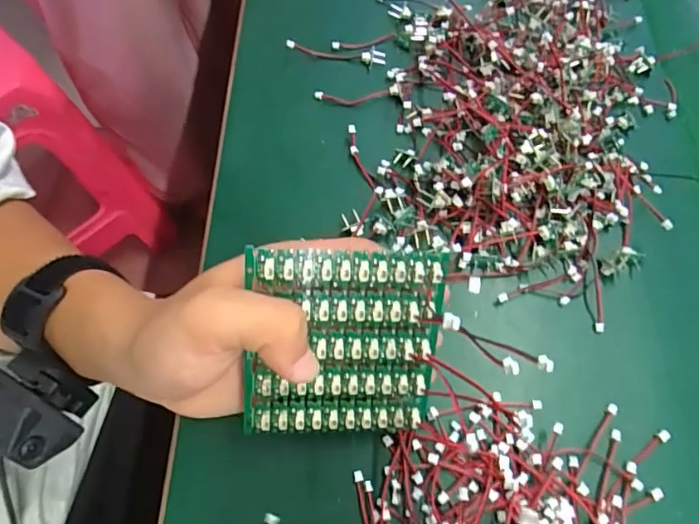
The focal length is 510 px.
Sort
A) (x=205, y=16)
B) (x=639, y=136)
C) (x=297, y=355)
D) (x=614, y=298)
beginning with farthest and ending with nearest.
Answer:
(x=205, y=16) > (x=639, y=136) > (x=614, y=298) > (x=297, y=355)

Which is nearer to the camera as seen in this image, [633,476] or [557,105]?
[633,476]

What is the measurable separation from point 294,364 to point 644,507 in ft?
0.60

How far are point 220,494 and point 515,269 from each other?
19.2 cm

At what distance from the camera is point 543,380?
0.26m

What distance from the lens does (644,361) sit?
270mm

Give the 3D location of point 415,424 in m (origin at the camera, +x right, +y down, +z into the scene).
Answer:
(0.030, 0.074, 0.230)

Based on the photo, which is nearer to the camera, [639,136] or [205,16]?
[639,136]

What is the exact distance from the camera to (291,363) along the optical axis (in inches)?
7.39

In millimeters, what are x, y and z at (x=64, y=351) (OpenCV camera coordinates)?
(-141, 44, 250)

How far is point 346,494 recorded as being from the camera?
23.7 cm

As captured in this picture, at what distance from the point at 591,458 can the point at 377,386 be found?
0.11 meters

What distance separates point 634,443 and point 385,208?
177mm

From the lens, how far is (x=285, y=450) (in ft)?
0.80

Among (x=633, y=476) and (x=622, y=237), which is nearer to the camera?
(x=633, y=476)

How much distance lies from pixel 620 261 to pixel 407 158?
0.444 feet

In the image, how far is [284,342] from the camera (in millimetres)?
183

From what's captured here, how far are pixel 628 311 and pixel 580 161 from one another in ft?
0.29

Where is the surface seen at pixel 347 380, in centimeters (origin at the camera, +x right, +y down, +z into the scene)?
(-0.1, 5.2, 22.3)

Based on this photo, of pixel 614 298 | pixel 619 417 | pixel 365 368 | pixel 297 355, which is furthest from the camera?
pixel 614 298

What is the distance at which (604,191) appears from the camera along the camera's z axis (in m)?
0.30

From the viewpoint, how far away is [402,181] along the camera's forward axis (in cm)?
30.9

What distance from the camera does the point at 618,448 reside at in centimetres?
24.7
